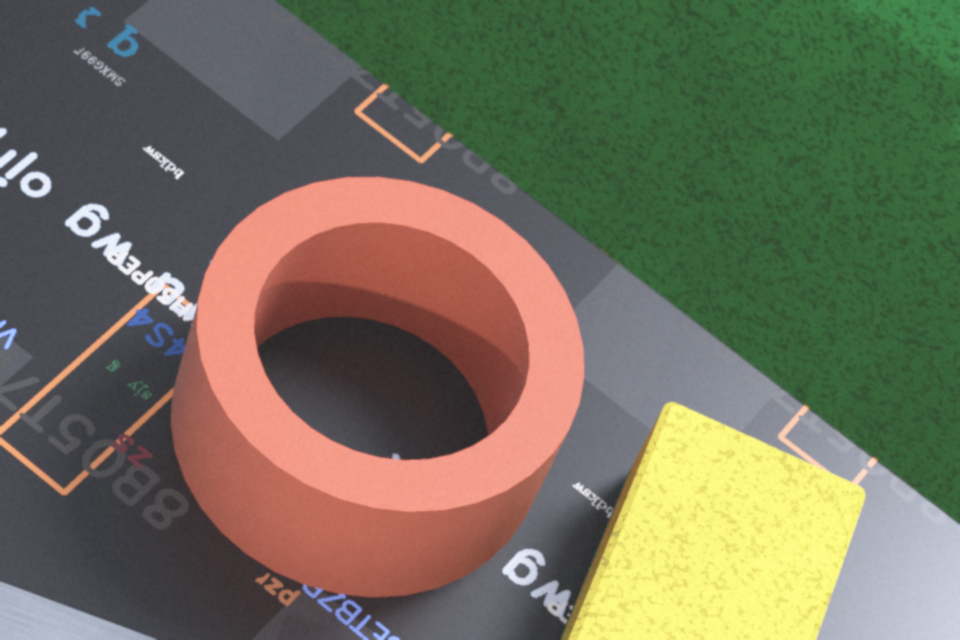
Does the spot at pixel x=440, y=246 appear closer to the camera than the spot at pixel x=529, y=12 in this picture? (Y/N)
Y
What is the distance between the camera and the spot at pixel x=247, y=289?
793 mm
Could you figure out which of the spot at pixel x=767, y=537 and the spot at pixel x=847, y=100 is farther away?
The spot at pixel x=847, y=100
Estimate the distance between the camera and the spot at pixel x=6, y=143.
860 mm
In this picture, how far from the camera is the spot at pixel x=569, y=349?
807 mm
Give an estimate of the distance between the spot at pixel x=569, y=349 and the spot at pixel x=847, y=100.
338 mm
